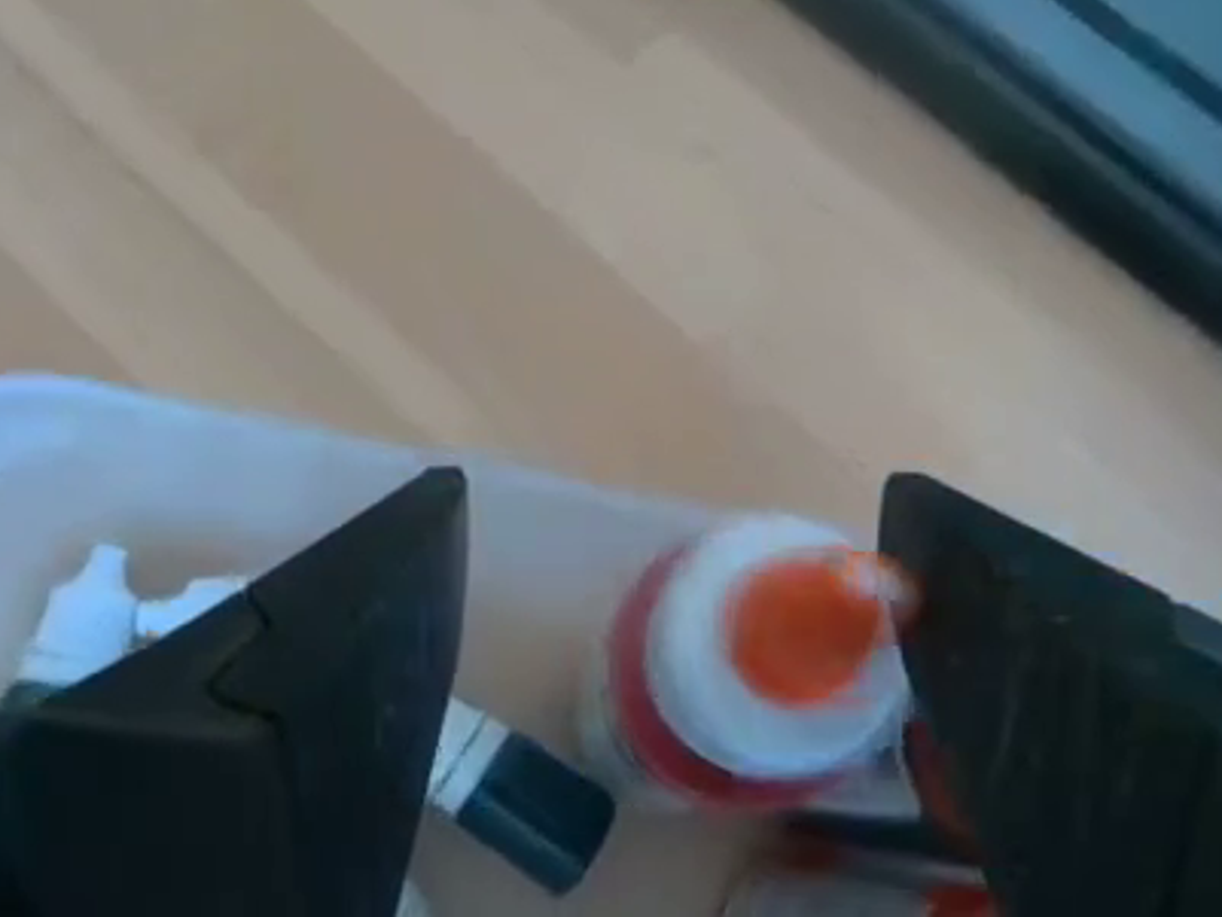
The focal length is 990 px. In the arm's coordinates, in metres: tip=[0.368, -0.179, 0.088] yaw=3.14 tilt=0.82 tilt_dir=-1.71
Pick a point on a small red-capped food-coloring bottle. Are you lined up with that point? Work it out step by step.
Small red-capped food-coloring bottle: pixel (745, 650)
Going straight down, the gripper lands at: (561, 670)
Error right in the picture ≈ 0.005 m
Error up in the picture ≈ -0.014 m (measured in the arm's xy plane; from this camera angle, the point appears above the landing spot)
Picture right, in the arm's axes = (cos(yaw), sin(yaw)) = (cos(3.14), sin(3.14)) = (-1.000, 0.002)
Picture up, in the arm's axes = (-sin(yaw), cos(yaw)) = (-0.002, -1.000)
Move = error right × picture right + error up × picture up = 0.005 × (-1.000, 0.002) + (-0.014) × (-0.002, -1.000) = (-0.005, 0.014) m
Target = tip + move = (0.368, -0.179) + (-0.005, 0.014) = (0.363, -0.165) m
Distance to move = √((-0.005)² + 0.014²) = 0.015 m
Lined up (within 0.02 m)? 0.015 < 0.02, so yes
